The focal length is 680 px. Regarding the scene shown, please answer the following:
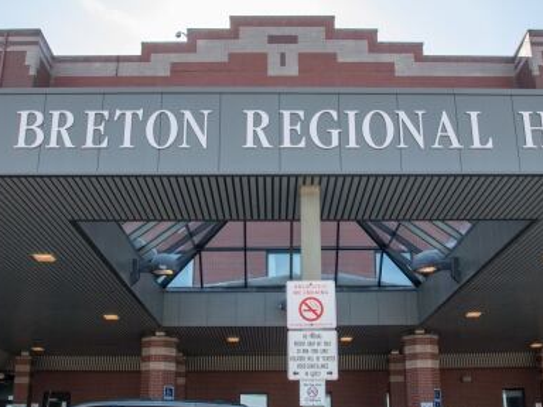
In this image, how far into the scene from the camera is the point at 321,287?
7.95 m

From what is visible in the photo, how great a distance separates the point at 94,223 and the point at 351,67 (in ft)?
54.0

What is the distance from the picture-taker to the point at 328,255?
21287mm

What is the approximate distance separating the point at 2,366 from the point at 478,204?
68.8 ft

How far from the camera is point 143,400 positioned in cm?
960

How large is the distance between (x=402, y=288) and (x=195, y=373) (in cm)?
999

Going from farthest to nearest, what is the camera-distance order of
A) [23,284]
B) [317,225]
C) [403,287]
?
[403,287] > [23,284] > [317,225]

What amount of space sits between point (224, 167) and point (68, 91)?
237cm

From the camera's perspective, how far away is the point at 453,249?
613 inches

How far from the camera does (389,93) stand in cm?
935

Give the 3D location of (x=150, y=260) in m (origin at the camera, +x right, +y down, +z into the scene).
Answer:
(-2.81, 1.34, 15.83)

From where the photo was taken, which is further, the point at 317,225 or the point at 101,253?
the point at 101,253

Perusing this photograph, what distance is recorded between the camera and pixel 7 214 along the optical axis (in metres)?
10.5

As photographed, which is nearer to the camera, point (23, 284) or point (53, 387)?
point (23, 284)

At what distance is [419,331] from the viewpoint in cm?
2057

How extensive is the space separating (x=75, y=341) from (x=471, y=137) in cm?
1730

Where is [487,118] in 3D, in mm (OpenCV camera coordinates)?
(2919, -1152, 9204)

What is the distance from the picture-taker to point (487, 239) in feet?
43.4

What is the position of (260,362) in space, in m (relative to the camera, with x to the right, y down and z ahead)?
(-0.40, 6.12, 25.81)

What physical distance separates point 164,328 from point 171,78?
33.6ft

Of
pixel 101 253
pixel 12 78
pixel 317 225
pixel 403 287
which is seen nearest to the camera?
pixel 317 225

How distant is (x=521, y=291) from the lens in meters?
16.0
